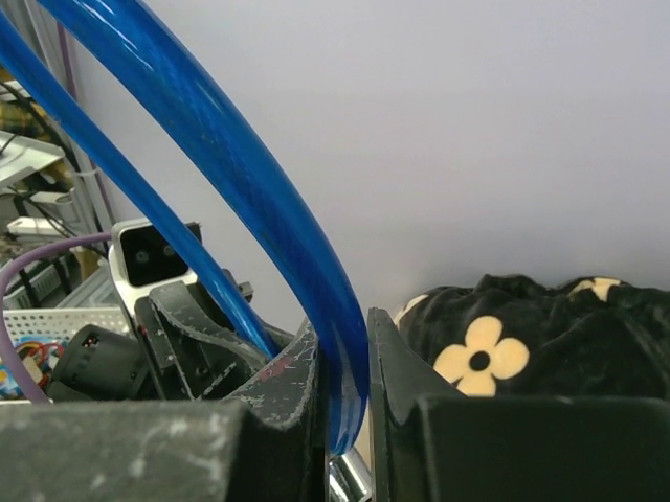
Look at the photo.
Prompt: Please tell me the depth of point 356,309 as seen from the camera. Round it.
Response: About 11cm

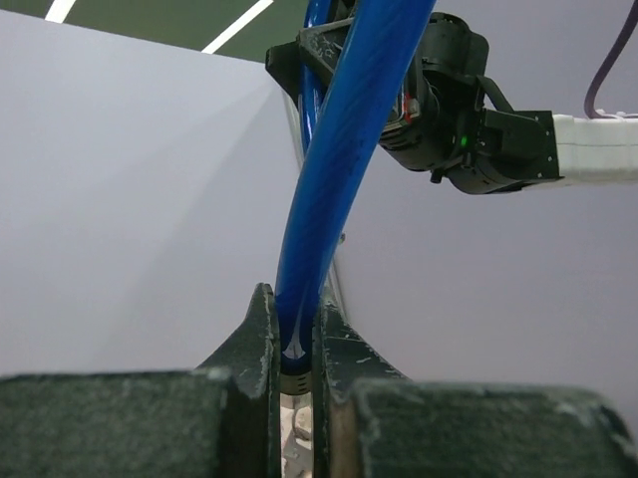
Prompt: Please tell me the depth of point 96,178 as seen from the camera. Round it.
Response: About 75cm

